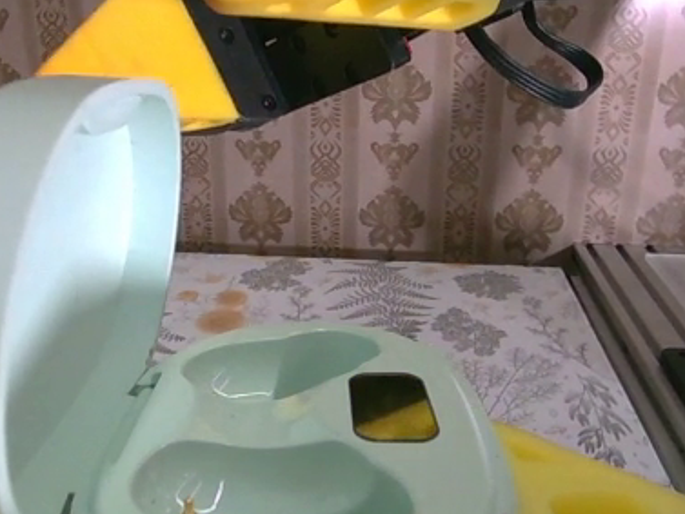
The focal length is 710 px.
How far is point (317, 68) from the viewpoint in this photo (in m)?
0.21

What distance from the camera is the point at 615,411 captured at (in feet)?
1.64

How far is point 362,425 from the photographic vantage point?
0.07m

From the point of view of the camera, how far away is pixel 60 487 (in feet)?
0.21

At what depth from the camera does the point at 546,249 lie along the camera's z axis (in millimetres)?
760

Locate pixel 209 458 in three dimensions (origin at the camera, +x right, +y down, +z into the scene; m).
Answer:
(-0.012, 0.019, 0.067)

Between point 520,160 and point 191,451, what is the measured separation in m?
0.69

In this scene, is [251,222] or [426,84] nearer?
[426,84]

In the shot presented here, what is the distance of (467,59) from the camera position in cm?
68.1

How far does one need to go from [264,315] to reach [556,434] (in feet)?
0.83

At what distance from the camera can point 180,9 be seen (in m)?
0.21

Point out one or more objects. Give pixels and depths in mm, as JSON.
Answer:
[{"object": "mint charging case", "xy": [300, 484], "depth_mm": 65}]

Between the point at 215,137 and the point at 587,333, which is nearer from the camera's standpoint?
the point at 587,333

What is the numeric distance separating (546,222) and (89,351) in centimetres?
70.5

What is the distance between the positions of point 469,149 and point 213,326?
1.036 ft

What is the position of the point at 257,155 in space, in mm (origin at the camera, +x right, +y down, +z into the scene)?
(-90, -107, 735)

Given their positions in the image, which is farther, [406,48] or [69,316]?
[406,48]

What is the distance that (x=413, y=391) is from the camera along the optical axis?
0.08m
